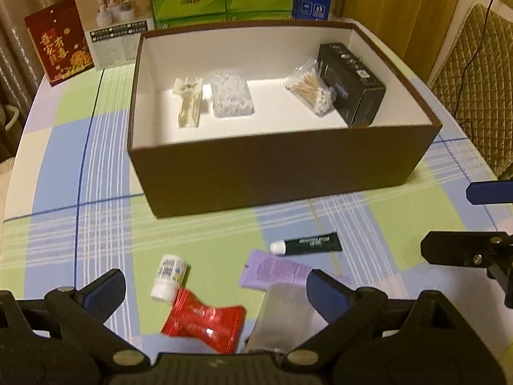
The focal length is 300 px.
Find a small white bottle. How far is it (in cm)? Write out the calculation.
Position in the image: (169, 275)
Opposite edges: (162, 302), (178, 257)
Size in pixels = sqrt((178 - 162)^2 + (302 - 257)^2) = 48 px
Actual size: about 4.7 cm
Distance = focal length * actual size / size in pixels = 300 * 4.7 / 48 = 29.4 cm
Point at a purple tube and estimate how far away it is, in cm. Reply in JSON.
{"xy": [271, 270], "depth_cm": 29.3}
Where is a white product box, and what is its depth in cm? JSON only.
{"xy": [114, 22], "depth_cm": 44.4}
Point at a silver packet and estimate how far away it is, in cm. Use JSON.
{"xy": [282, 320], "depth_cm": 24.0}
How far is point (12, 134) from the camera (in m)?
1.240
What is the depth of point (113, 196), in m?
0.366
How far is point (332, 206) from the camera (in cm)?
34.7
